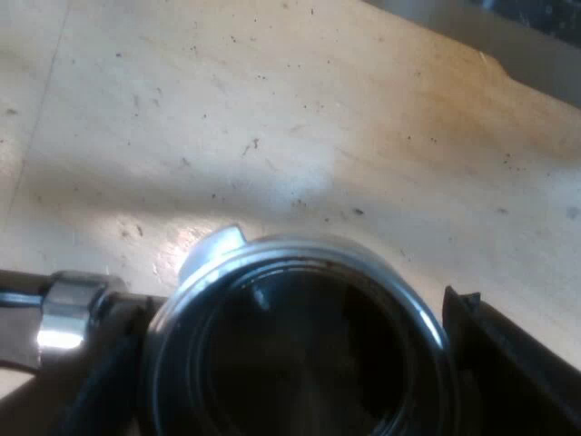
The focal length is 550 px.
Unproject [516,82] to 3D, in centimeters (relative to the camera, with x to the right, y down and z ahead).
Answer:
(8.5, -5.7, 21.8)

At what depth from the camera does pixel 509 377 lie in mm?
86

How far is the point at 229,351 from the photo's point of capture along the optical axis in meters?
0.125

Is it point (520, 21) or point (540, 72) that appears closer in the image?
point (520, 21)

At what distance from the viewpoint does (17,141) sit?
0.823 ft

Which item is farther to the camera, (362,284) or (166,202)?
(166,202)

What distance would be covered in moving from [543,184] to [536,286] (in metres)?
0.041

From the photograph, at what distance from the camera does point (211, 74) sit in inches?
9.22

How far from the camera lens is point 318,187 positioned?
23.5cm

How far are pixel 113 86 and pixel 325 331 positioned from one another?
16.9cm

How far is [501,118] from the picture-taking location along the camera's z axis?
0.723 feet

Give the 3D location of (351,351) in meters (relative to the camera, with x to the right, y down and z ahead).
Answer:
(0.012, 0.027, 0.123)

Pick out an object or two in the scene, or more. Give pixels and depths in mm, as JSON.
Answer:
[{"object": "metal holder", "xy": [272, 252], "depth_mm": 105}]

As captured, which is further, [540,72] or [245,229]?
[245,229]

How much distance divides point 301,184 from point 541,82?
0.099 metres

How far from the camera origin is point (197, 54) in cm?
23.4

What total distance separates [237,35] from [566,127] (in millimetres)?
136

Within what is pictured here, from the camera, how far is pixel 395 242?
23.3cm
